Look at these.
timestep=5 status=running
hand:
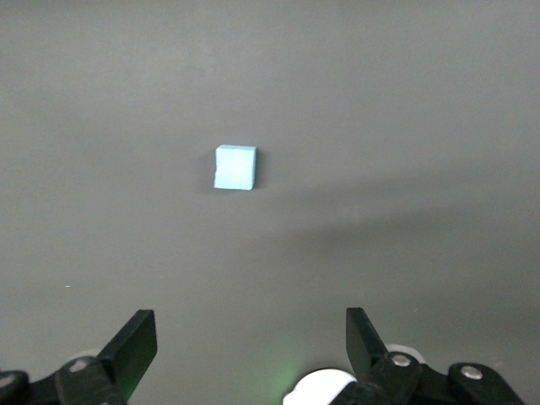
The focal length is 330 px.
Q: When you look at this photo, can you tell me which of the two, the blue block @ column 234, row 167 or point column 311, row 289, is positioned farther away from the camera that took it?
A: point column 311, row 289
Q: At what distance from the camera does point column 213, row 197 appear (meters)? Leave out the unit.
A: 0.587
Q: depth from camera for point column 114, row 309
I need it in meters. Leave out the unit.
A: 0.649
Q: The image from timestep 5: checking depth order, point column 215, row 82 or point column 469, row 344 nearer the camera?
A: point column 215, row 82
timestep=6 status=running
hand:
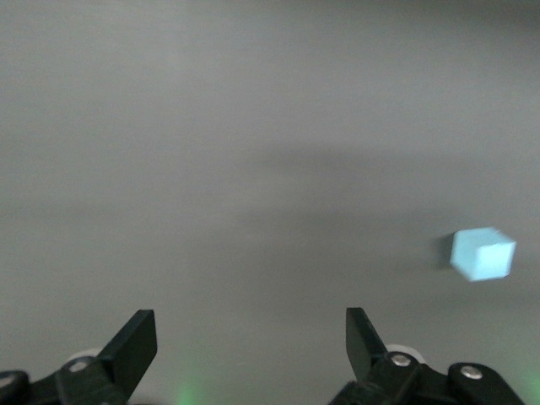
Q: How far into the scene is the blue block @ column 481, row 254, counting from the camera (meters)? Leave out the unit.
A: 0.515
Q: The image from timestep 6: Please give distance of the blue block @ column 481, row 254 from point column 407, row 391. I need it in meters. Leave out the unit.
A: 0.516
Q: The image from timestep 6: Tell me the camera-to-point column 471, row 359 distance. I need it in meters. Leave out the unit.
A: 0.668
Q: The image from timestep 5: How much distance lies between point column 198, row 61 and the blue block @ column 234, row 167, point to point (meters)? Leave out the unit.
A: 0.182
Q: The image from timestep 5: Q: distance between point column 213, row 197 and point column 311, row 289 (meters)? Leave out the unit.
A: 0.261
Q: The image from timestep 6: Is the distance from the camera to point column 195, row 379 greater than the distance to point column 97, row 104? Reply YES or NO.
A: YES
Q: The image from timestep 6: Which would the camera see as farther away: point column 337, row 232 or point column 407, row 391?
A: point column 337, row 232
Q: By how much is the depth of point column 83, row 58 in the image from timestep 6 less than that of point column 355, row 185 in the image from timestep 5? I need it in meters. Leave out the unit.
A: 0.154
